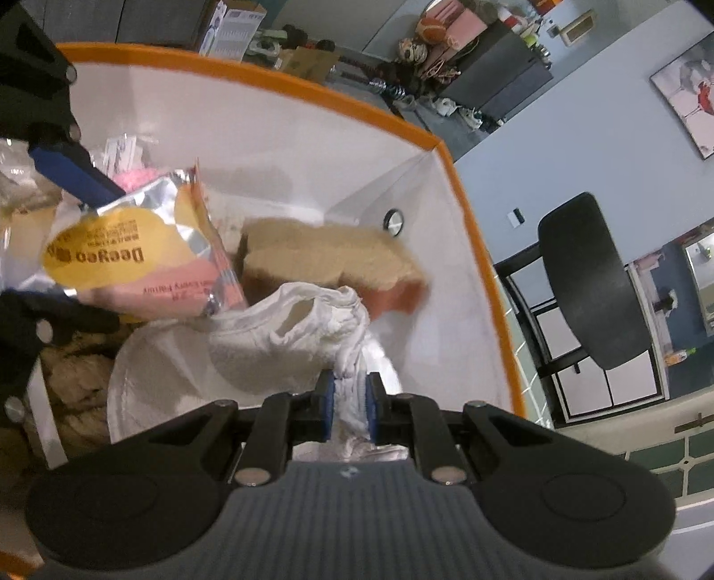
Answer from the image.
Find the distance between the bunched white cloth at (285, 338) and the surface at (418, 285). Answer: 112 millimetres.
Pick the nearer of the surface at (342, 159) and the bunched white cloth at (285, 338). Answer: The bunched white cloth at (285, 338).
Camera distance of the surface at (572, 404)? Answer: 1593 millimetres.
Say the depth of the surface at (401, 27). Answer: 1819 millimetres.
Is the surface at (81, 390) nearer than 300 millimetres to the camera or not? Write 1 for yes and 0 for no. Answer: 1
Could you estimate how far the surface at (636, 221) is from the camera? Answer: 1093 millimetres.
